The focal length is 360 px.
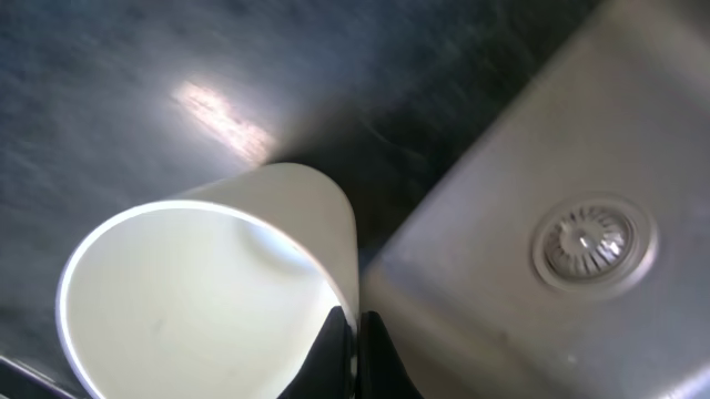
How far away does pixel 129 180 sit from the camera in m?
0.170

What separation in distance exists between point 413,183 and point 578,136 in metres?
0.067

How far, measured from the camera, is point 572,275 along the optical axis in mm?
165

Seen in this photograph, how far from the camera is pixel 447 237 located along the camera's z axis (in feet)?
0.538

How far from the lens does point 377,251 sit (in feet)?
0.557

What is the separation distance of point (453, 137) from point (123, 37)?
140 mm

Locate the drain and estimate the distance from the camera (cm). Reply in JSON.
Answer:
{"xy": [585, 241], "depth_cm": 15.8}

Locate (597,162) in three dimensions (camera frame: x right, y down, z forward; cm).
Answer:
(9.7, -1.7, 14.4)

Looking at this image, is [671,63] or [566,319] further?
[566,319]

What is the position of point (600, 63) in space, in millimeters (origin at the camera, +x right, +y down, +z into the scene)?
(90, -51, 131)

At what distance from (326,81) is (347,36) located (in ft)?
0.061

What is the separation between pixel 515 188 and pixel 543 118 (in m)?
0.030

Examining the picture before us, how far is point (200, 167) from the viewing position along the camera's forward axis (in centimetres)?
16.4

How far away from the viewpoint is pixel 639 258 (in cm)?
15.8

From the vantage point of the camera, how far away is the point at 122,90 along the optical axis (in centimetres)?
15.4

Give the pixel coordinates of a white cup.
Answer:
[211, 299]

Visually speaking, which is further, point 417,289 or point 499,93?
point 417,289

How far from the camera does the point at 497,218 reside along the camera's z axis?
0.518 ft

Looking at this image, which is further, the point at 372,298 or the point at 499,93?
the point at 372,298
